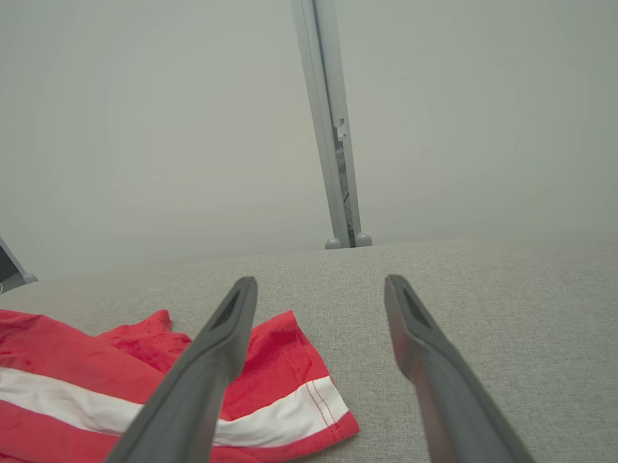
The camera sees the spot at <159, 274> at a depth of 49.4 centimetres.
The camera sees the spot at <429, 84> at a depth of 60.9 centimetres.
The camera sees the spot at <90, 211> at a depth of 84.4 centimetres.
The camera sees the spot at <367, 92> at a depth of 63.6 centimetres.
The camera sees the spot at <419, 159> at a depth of 67.2 centimetres.
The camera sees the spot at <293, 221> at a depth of 77.5 centimetres.
